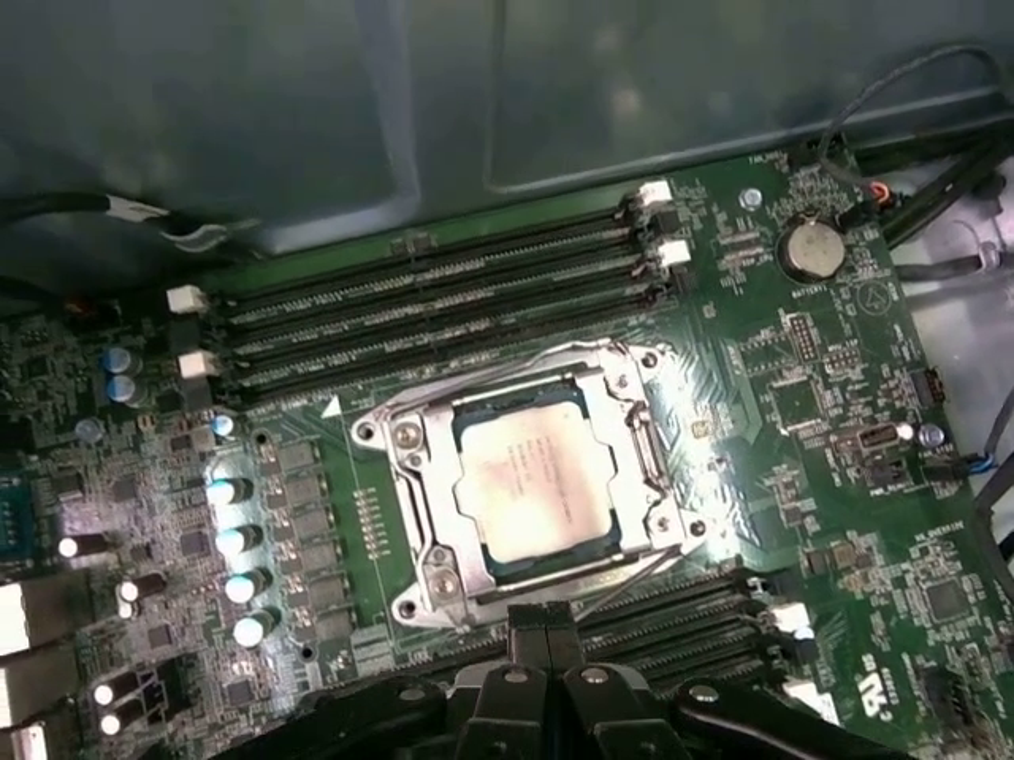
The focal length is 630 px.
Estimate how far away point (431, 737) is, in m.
0.10
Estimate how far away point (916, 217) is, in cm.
23.1
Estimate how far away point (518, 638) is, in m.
0.13
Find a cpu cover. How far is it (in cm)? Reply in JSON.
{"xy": [425, 513], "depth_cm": 19.1}
